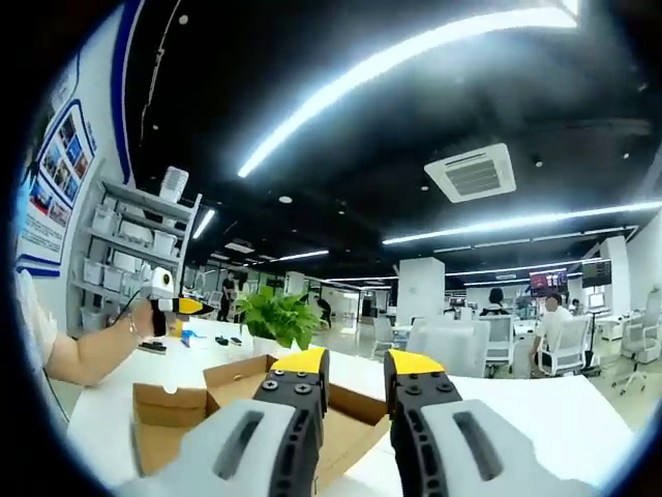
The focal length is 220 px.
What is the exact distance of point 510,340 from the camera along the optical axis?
1.658m

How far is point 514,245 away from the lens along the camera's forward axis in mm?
3834

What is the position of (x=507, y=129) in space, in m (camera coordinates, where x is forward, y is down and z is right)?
(1.421, -1.187, 1.527)

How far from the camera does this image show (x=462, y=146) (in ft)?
5.779

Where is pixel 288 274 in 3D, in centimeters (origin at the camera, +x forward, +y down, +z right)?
(534.2, 54.7, -153.1)

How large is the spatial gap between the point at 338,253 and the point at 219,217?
2.967m

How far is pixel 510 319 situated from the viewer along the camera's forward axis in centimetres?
170.4

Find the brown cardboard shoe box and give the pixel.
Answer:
(176, 409)

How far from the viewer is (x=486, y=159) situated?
1.712 meters

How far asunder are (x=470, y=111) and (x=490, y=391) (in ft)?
6.680

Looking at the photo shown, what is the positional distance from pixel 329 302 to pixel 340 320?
1.723 feet

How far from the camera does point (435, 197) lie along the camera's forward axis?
280.3cm

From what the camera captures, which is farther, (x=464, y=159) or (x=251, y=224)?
(x=251, y=224)

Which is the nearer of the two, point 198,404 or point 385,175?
point 198,404

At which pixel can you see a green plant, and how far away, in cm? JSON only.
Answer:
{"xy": [279, 316], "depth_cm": 75.2}

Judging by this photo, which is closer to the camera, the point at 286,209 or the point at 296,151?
the point at 296,151

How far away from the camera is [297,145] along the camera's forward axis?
2217mm

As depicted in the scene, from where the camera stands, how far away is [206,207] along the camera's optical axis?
12.075 ft

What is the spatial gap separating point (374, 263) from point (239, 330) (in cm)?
430.0
